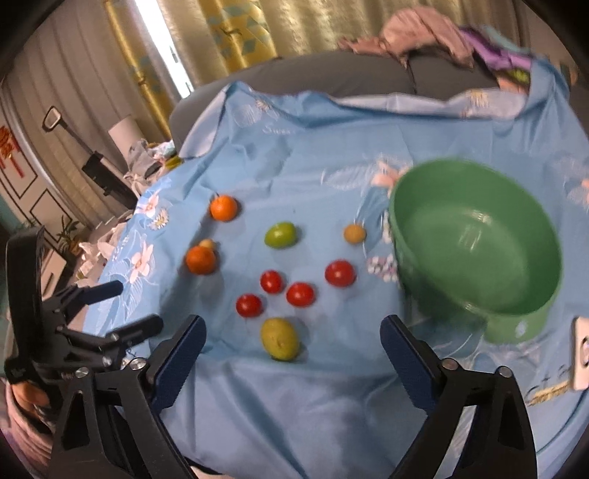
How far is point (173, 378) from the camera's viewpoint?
68 mm

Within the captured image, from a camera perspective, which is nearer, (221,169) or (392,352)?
(392,352)

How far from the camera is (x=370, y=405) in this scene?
0.144 metres

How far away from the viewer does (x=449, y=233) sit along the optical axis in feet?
0.764

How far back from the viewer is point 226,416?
170 millimetres

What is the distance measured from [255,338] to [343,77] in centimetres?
60.1

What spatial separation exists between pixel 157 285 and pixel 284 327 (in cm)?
24.8

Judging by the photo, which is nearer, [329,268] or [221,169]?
[329,268]

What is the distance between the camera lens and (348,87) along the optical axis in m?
0.447

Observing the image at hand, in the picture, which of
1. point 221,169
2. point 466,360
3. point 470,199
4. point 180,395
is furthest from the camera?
point 221,169

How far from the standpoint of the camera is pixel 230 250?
32.9cm

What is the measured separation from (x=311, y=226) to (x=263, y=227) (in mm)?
76

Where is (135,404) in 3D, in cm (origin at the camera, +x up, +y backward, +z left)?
(-4.4, -4.3, 4.6)

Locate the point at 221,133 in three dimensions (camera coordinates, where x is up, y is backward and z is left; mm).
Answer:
(347, -572, 209)

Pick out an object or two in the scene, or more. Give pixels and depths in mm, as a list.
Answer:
- grey sofa [331, 73]: 441 mm
- small pale fruit [206, 243]: 320 mm

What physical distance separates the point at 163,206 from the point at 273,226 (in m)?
0.319

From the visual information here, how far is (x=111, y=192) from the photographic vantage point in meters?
1.049

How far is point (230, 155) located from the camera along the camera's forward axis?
1.694 ft
